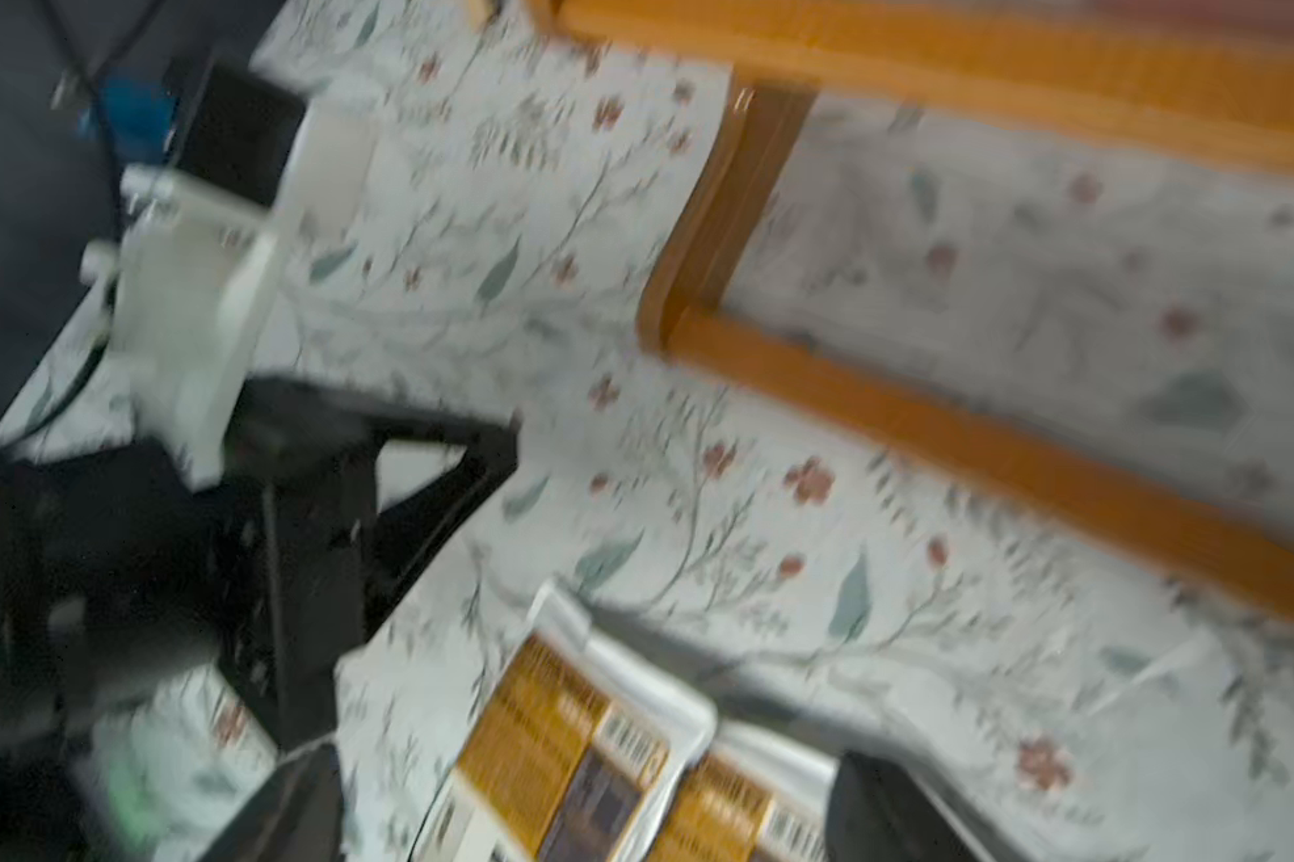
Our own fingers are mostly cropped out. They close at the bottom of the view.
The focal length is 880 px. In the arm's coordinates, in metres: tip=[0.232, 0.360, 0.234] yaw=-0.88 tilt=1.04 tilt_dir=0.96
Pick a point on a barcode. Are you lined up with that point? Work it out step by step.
Barcode: at (629, 741)
Spot straight below the gripper: (899, 828)
Gap right in the picture ~ -0.088 m
Gap up in the picture ~ 0.025 m
Picture right, in the arm's axes = (cos(yaw), sin(yaw)) = (cos(-0.88), sin(-0.88)) = (0.637, -0.771)
Picture up, in the arm's axes = (-sin(yaw), cos(yaw)) = (0.771, 0.637)
Move = gap right * picture right + gap up * picture up = -0.088 * (0.637, -0.771) + 0.025 * (0.771, 0.637) = (-0.037, 0.084) m
Target = tip + move = (0.232, 0.360) + (-0.037, 0.084) = (0.195, 0.444) m
Distance to move = sqrt((-0.037)**2 + 0.084**2) = 0.092 m
Lined up (within 0.02 m)? 0.092 >= 0.02, so no
